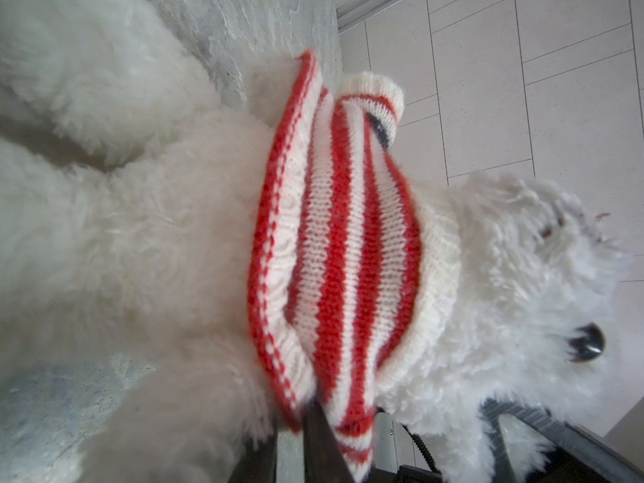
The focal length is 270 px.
Input: Now determine: the surface at (519, 43) or the surface at (514, 452), which is farther from the camera?
a: the surface at (514, 452) b: the surface at (519, 43)
Output: b
Input: Report the depth value at the surface at (342, 264).
a: 89 millimetres b: 163 millimetres
Output: a
Input: Give me the range from the camera to the surface at (346, 191).
a: 44 millimetres b: 94 millimetres
Output: b
Input: From the camera, how far is the surface at (440, 254)?
a: 93 millimetres b: 196 millimetres
Output: a
Input: Next: the surface at (373, 17) or the surface at (591, 466), which is closer to the camera?
a: the surface at (591, 466) b: the surface at (373, 17)
Output: a
Input: How far is the surface at (373, 17) from the surface at (346, 191)?
a: 712 millimetres b: 333 millimetres c: 156 millimetres
Output: a
